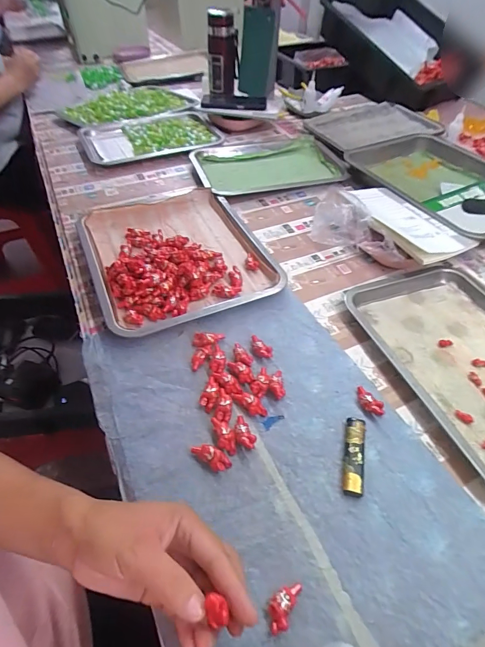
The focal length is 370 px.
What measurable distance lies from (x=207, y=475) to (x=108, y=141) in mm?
855

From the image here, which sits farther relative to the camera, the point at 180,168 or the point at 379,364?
the point at 180,168

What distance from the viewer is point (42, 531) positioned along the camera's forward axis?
279 mm

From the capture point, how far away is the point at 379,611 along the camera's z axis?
299 millimetres

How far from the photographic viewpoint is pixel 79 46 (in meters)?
1.567

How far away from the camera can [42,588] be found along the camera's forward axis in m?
0.337

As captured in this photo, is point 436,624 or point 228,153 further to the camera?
point 228,153

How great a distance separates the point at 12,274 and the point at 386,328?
5.883ft

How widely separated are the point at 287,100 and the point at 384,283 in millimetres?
774

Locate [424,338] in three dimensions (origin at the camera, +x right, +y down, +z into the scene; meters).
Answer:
(0.242, 0.020, 0.489)

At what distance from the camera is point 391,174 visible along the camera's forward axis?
2.627 feet

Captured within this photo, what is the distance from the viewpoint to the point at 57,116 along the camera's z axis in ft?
3.523

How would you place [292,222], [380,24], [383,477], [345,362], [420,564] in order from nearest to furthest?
[420,564]
[383,477]
[345,362]
[292,222]
[380,24]

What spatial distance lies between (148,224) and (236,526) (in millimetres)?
519

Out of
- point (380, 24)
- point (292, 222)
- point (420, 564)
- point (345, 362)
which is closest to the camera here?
point (420, 564)

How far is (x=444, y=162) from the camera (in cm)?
81.0

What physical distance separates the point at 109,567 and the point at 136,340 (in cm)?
27.4

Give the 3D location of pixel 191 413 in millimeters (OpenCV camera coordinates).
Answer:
(-58, 102, 415)

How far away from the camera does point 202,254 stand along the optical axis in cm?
58.0

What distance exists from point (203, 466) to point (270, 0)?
45.30 inches

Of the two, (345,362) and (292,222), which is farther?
(292,222)

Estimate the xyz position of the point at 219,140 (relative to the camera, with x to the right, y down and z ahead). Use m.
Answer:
(-0.055, -0.427, 0.860)

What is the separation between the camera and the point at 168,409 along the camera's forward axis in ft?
1.367
